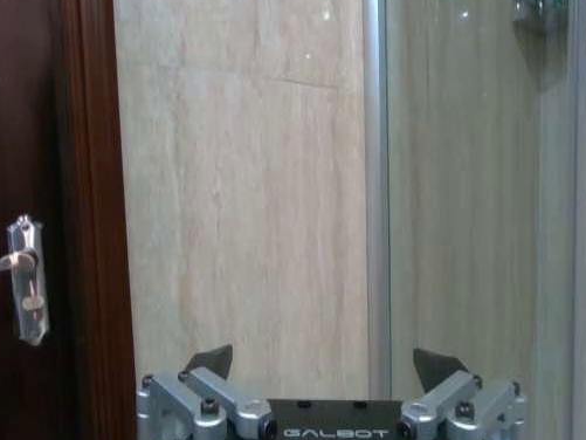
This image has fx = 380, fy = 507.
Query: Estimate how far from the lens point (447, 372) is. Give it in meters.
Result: 0.16 m.
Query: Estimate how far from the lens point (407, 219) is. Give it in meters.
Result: 0.79 m.
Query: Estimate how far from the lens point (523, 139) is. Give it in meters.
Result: 0.61 m.
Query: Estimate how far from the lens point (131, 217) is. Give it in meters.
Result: 0.59 m.
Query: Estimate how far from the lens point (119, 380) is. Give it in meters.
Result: 0.57 m.
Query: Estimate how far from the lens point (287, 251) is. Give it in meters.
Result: 0.74 m.
